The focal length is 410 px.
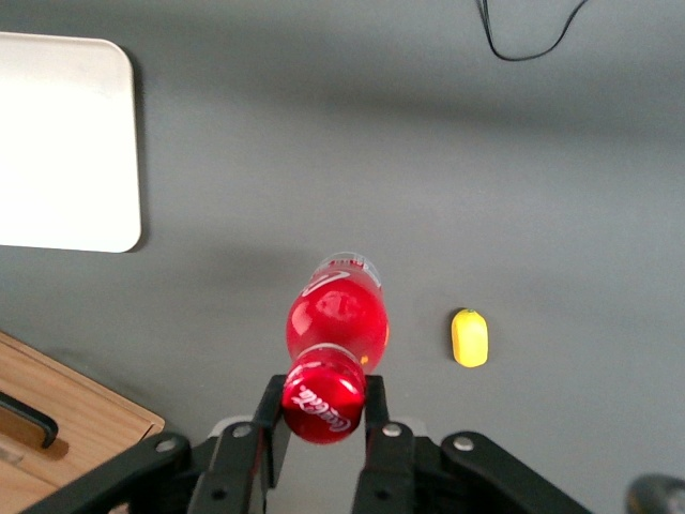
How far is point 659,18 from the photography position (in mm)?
494

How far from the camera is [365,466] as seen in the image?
9.1cm

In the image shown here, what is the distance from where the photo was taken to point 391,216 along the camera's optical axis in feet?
1.816

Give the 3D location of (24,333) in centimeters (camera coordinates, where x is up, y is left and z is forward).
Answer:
(-11.2, 47.6, 60.0)

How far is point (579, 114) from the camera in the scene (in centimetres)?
52.1

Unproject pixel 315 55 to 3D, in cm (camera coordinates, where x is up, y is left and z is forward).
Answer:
(25.0, 4.0, 50.6)

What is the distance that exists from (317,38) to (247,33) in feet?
0.279

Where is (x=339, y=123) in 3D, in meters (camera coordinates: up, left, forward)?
(0.170, 0.010, 0.525)

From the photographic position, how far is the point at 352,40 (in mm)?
502

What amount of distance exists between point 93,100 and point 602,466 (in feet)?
2.994

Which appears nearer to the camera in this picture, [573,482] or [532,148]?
[532,148]

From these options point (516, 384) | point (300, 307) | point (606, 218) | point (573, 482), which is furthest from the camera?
point (573, 482)

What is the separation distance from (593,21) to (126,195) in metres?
0.629

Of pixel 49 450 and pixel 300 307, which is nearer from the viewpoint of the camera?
pixel 300 307

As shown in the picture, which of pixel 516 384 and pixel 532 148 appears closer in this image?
pixel 532 148

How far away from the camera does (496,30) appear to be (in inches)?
19.60

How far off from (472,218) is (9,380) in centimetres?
65.4

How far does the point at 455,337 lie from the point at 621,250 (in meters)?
0.259

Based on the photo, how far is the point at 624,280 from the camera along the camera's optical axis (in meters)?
0.574

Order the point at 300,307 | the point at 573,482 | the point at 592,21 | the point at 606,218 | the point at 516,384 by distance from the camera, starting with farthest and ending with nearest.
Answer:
the point at 573,482
the point at 516,384
the point at 606,218
the point at 592,21
the point at 300,307

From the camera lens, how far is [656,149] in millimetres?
531

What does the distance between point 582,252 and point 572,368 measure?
179 millimetres

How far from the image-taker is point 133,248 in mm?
568
